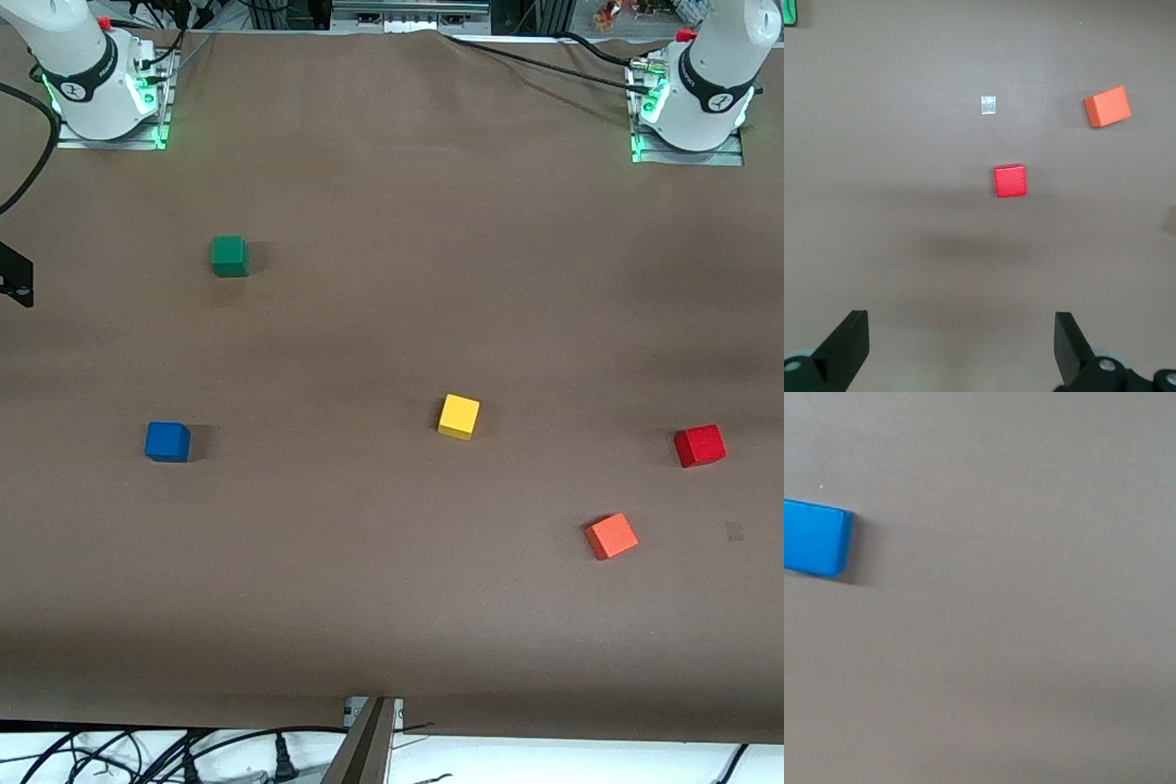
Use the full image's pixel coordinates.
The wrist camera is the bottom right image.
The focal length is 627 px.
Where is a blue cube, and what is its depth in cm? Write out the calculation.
Position in the image: (814, 539)
Opposite edges: (805, 573), (818, 503)
Size in the image = √((818 - 805)² + (573 - 503)²) = 71 px
Actual size ≈ 5.2 cm
Depth = focal length · actual size / size in the image = 627 · 5.2 / 71 = 45.9 cm
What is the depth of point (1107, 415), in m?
0.478
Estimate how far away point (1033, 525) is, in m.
0.496
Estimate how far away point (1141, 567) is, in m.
0.498
